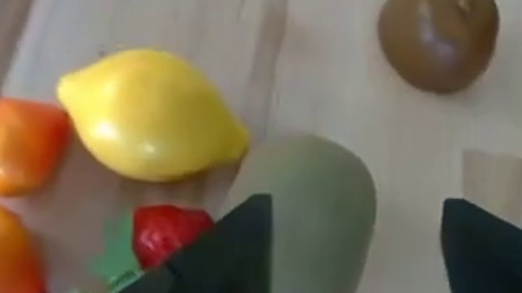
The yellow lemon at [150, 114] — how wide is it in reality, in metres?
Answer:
I'd put it at 0.046 metres.
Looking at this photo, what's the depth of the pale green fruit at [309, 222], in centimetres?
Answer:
It's roughly 15.2 centimetres from the lens.
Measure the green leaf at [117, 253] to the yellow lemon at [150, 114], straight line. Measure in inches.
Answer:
1.7 inches
